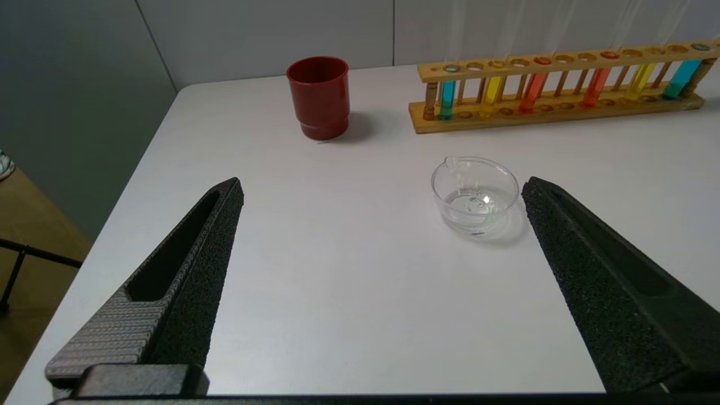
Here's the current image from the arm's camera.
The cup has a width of 0.07 m.
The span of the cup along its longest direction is 0.12 m.
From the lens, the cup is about 0.46 m away.
